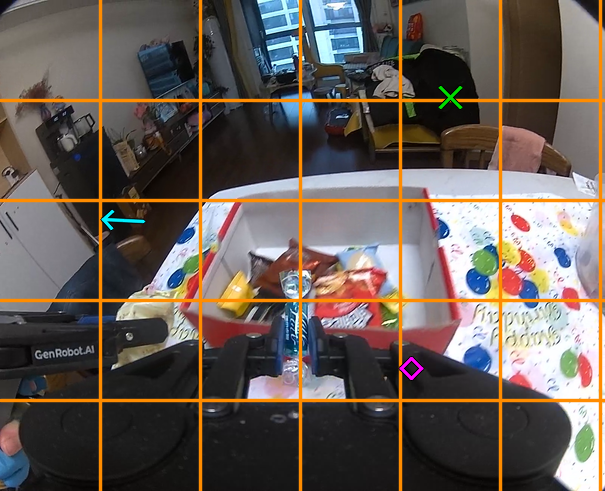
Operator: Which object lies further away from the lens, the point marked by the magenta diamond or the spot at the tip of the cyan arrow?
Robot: spot at the tip of the cyan arrow
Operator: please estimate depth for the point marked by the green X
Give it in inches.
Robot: 56.0
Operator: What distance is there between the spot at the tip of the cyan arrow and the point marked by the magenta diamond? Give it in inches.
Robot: 97.8
